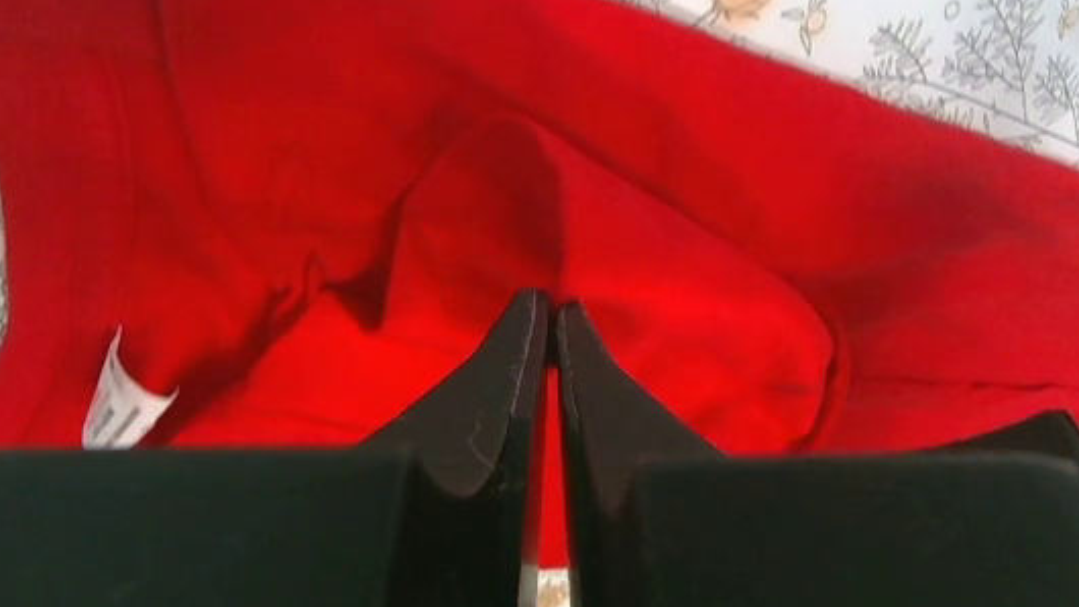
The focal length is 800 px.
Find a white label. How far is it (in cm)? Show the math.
Position in the image: (125, 414)
Edges: (97, 387), (165, 409)
Size in the image = √((165 - 97)² + (409 - 387)²) = 71 px
Real size ≈ 1.7 cm
Depth = focal length × real size / size in the image = 800 × 1.7 / 71 = 19.2 cm
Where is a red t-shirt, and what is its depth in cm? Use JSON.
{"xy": [296, 129], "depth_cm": 18.3}
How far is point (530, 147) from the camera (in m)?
0.204
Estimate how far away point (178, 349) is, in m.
0.204
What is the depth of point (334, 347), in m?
0.215
